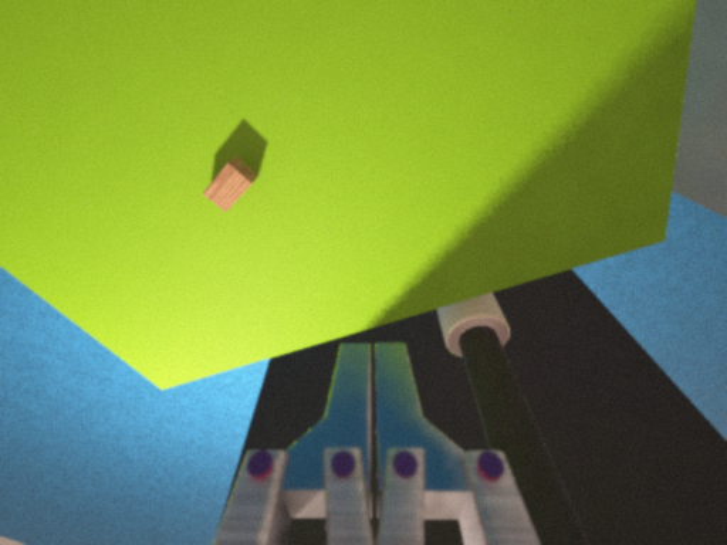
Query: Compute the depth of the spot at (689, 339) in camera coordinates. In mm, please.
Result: It's about 1441 millimeters away.
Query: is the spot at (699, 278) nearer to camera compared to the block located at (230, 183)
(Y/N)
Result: N.
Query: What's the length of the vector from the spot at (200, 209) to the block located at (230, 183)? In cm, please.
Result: Looks like 6.8 centimeters.
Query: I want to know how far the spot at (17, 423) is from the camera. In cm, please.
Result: About 189.8 centimeters from the camera.
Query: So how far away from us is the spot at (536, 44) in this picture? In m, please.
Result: The depth is 0.276 meters.
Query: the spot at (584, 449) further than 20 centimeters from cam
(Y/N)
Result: Y.
